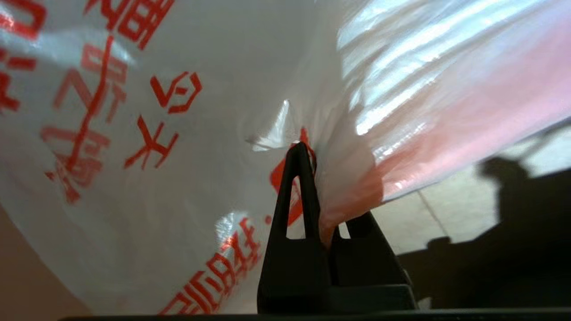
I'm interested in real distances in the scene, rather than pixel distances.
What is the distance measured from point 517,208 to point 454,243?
0.09m

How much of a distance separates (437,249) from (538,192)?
0.458 feet

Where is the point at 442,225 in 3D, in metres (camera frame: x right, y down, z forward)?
(0.201, 0.081, 0.368)

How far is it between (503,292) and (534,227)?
0.12 metres

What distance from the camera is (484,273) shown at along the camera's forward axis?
428mm

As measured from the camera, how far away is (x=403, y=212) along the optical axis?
357 mm

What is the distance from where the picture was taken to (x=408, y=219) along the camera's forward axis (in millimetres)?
364

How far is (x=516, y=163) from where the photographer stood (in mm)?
292

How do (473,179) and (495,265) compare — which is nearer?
(473,179)

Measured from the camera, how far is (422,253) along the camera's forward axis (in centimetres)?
41.4

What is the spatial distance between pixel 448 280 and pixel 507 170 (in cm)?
23.9

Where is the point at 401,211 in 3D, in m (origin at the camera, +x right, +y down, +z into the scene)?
(0.143, 0.061, 0.356)

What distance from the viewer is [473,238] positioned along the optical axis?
38.0 cm

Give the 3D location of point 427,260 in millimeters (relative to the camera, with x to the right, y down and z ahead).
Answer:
(211, 146, 427)

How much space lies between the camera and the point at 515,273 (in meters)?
0.41

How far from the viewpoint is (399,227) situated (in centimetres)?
37.8

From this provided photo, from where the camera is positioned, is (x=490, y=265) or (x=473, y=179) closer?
(x=473, y=179)

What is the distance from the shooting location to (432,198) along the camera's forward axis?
0.34m

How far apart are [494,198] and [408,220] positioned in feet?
0.32

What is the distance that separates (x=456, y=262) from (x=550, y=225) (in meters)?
0.12
